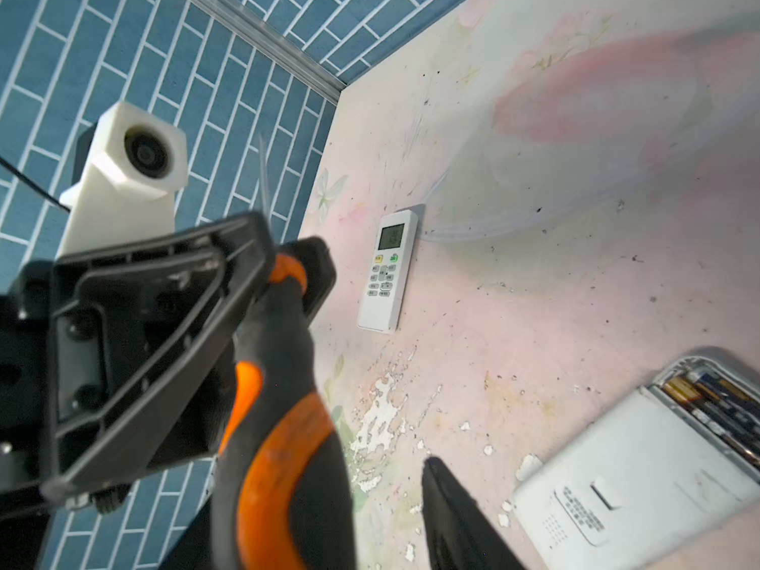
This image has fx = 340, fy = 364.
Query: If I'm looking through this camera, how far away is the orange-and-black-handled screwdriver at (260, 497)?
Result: Maybe 6 cm.
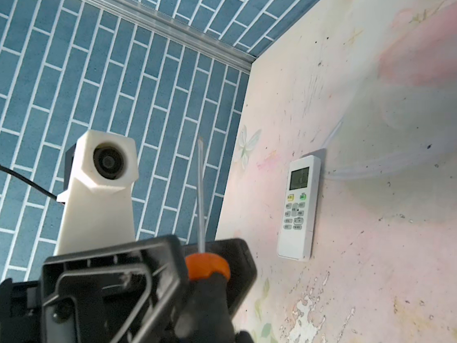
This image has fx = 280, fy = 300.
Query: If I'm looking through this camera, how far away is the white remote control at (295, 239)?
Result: Maybe 36 cm.
